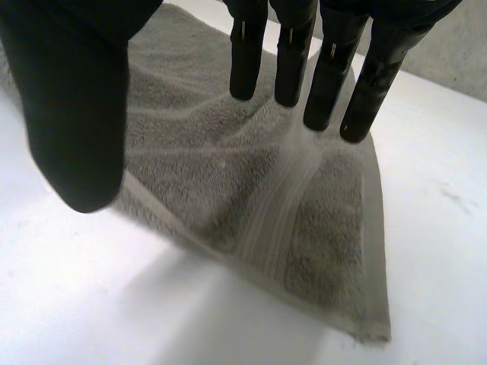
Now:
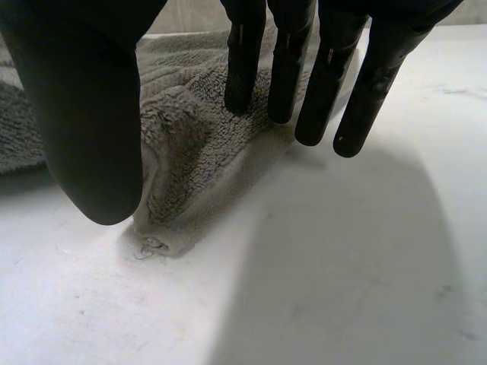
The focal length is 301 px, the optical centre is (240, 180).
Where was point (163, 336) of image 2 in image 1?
[204, 287]
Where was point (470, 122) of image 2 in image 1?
[440, 226]
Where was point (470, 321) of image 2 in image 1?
[346, 339]
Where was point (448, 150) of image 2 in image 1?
[408, 242]
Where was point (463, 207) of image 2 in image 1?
[387, 284]
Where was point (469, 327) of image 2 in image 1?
[344, 341]
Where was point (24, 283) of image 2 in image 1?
[140, 230]
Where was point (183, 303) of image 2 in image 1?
[217, 275]
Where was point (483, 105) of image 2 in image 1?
[461, 215]
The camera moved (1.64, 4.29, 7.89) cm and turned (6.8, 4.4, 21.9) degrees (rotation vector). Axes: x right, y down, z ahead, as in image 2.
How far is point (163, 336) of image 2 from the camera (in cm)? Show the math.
Same point in image 1: (204, 287)
Lens distortion: small
Without the rotation = (204, 287) rotated by (-6.8, -4.4, -21.9) degrees = (231, 340)
Parallax in x = 231 − 163 = 68 px
Pixels from centre = 231 − 240 = -9 px
Depth = (focal length × move right − pixels from centre × move ahead) / parallax = (301 × 1.64 − (-9) × 7.89) / 68 = (493.64 − (-71.01)) / 68 = 564.65 / 68 = 8.3 cm
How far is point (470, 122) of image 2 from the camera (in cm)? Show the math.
Same point in image 1: (440, 226)
Lens distortion: small
Without the rotation = (440, 226) rotated by (-6.8, -4.4, -21.9) degrees = (420, 188)
Parallax in y = 188 − 122 = 66 px
Pixels from centre = 188 − 180 = 8 px
Depth = (focal length × move down − pixels from centre × move ahead) / parallax = (301 × 4.29 − 8 × 7.89) / 66 = (1291.29 − 63.12) / 66 = 1228.17 / 66 = 18.6 cm
